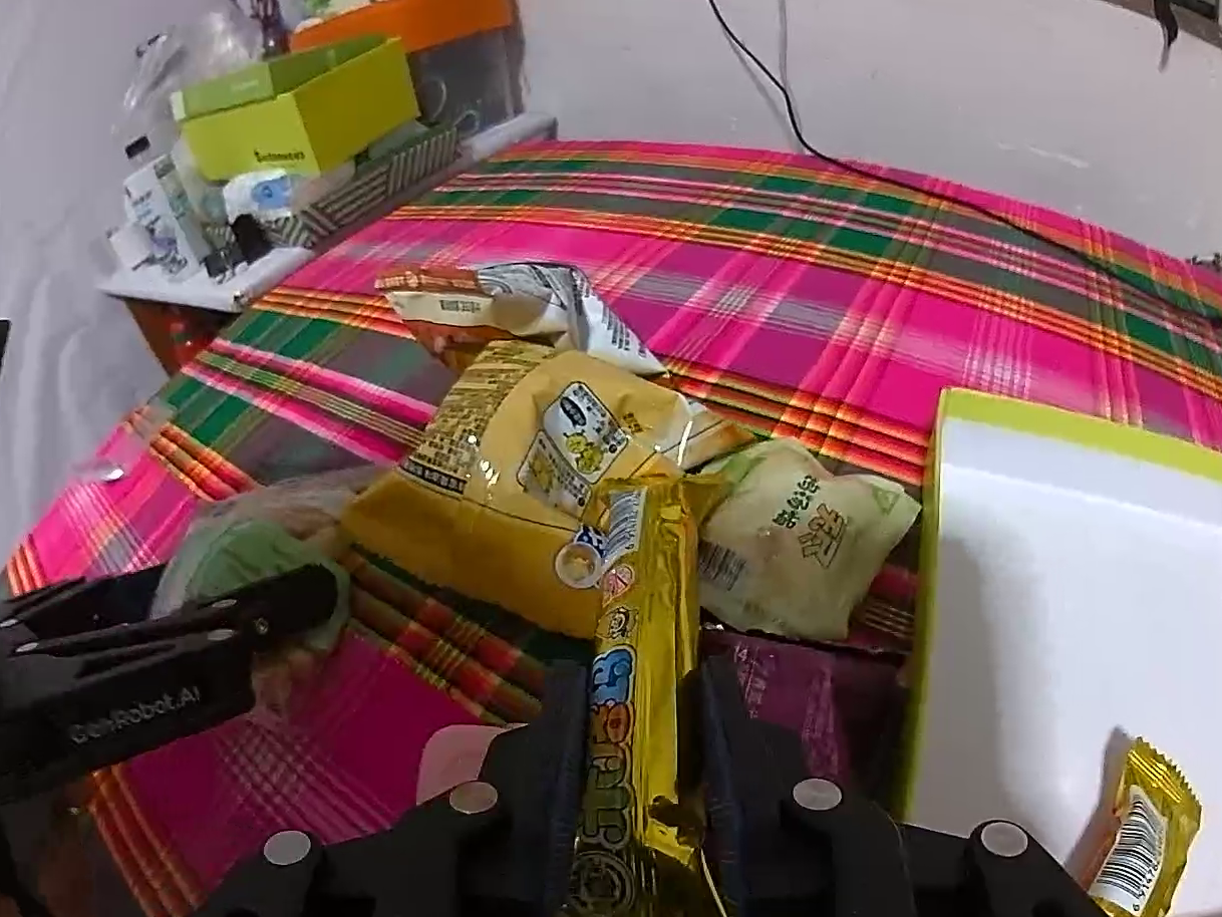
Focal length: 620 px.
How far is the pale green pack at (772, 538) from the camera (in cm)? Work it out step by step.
True span ≈ 5.2 cm
Opposite edges: (709, 514), (874, 578)
Span in pixels = √((874 - 709)² + (578 - 514)²) = 177 px
Distance = focal length × true span / span in pixels = 620 × 5.2 / 177 = 18.2 cm
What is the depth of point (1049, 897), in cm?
5.0
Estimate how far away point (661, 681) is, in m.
0.113
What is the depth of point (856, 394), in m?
0.235
